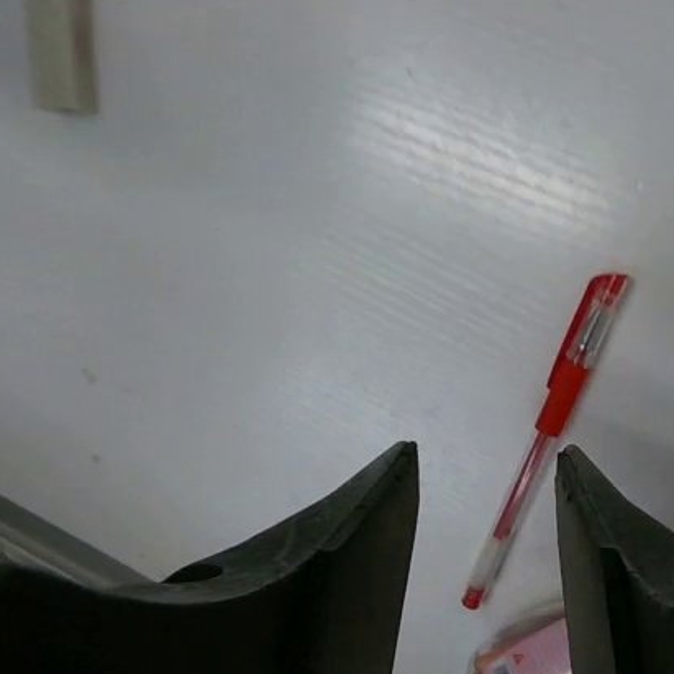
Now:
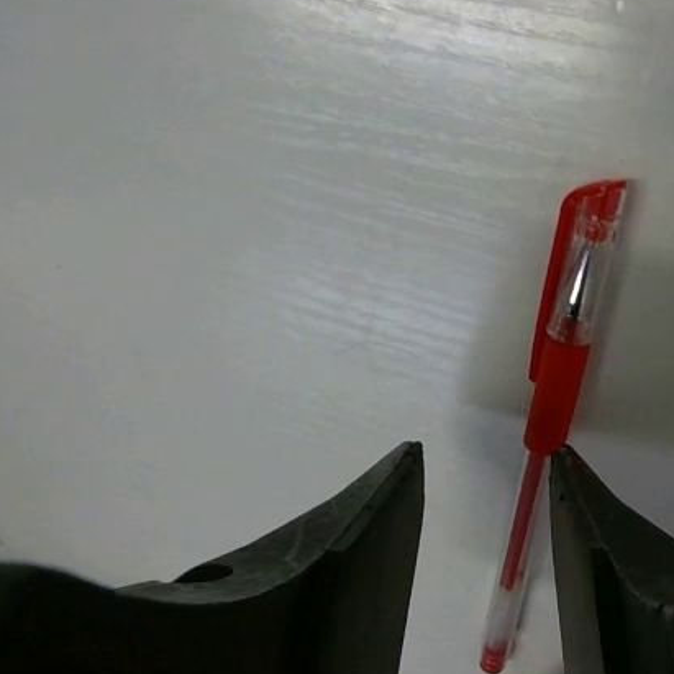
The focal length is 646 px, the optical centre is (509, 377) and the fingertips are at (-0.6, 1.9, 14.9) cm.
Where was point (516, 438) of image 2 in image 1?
[529, 424]
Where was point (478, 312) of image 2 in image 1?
[519, 335]
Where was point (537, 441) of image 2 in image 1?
[545, 427]
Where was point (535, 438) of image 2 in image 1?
[544, 425]
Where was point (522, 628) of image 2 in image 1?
[502, 571]
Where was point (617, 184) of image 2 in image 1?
[622, 276]
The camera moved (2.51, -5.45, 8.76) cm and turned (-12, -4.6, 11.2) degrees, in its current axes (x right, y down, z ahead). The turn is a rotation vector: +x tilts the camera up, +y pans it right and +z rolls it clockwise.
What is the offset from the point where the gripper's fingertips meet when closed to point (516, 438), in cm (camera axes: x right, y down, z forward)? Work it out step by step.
Same point in image 1: (529, 424)
Lens distortion: small
Without the rotation = (529, 424) rotated by (12, 4.6, -11.2) degrees = (577, 279)
Shift in y = 279 − 438 = -159 px
Pixels from centre = 279 − 377 = -98 px
Depth = (focal length × move down − pixels from centre × move ahead) ÷ shift = (646 × (-5.45) − (-98) × 8.76) ÷ (-159) = (-3520.7 − (-858.48)) ÷ (-159) = -2662.22 ÷ (-159) = 16.7 cm
Right of the camera = (x − centre x) × depth ÷ focal length = (516 − 509) × 16.7 ÷ 646 = 0.2 cm
Down from the camera = (y − centre y) × depth ÷ focal length = (438 − 377) × 16.7 ÷ 646 = 1.6 cm
Offset = (right, down, depth) − fingertips = (0.2, 1.6, 16.7) − (-0.6, 1.9, 14.9) = (0.8, -0.3, 1.8) cm
Would closing now pinch that exact spot? maybe
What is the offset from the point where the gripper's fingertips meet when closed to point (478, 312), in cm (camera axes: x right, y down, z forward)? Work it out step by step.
Same point in image 1: (519, 335)
Lens distortion: small
Without the rotation = (519, 335) rotated by (12, 4.6, -11.2) degrees = (550, 189)
Shift in y = 189 − 312 = -123 px
Pixels from centre = 189 − 377 = -188 px
Depth = (focal length × move down − pixels from centre × move ahead) ÷ shift = (646 × (-5.45) − (-188) × 8.76) ÷ (-123) = (-3520.7 − (-1646.88)) ÷ (-123) = -1873.82 ÷ (-123) = 15.2 cm
Right of the camera = (x − centre x) × depth ÷ focal length = (478 − 509) × 15.2 ÷ 646 = -0.7 cm
Down from the camera = (y − centre y) × depth ÷ focal length = (312 − 377) × 15.2 ÷ 646 = -1.5 cm
Offset = (right, down, depth) − fingertips = (-0.7, -1.5, 15.2) − (-0.6, 1.9, 14.9) = (-0.1, -3.4, 0.3) cm
Would closing now pinch that exact spot? no
